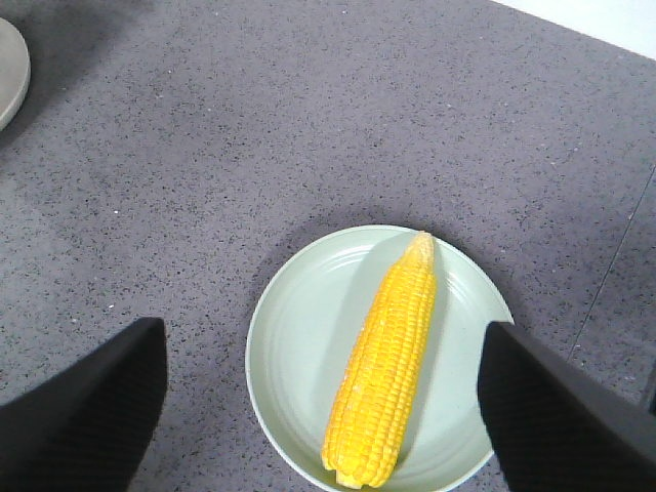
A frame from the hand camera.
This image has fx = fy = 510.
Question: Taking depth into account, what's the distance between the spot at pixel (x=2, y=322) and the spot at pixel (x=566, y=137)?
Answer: 51.0 centimeters

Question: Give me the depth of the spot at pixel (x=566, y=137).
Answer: 45.9 centimeters

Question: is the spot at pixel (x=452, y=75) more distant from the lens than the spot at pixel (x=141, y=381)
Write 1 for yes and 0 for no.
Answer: 1

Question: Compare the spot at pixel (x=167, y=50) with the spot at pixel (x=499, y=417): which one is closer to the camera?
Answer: the spot at pixel (x=499, y=417)

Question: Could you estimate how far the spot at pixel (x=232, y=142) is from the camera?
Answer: 48.3 centimeters

